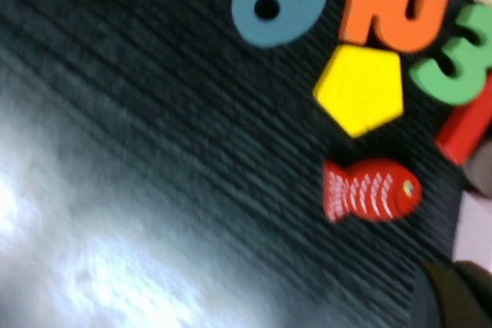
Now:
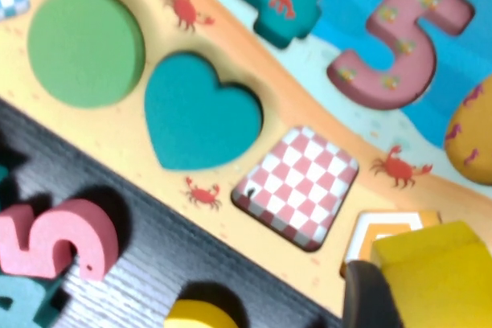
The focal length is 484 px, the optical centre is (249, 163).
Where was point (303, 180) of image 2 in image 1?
out of view
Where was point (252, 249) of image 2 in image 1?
out of view
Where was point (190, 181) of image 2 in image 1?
out of view
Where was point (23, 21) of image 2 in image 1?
out of view
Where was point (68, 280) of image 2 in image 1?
out of view
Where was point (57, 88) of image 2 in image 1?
out of view
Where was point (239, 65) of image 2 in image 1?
out of view
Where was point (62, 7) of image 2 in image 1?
out of view
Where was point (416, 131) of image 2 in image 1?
out of view
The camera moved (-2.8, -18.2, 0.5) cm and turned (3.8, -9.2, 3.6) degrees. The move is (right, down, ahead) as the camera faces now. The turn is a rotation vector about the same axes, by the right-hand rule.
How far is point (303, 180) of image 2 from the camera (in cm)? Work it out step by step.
Same point in image 1: out of view, so can't triangulate
Depth ≈ 16.0 cm
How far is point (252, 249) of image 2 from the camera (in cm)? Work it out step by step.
Same point in image 1: out of view, so can't triangulate
Depth ≈ 16.5 cm
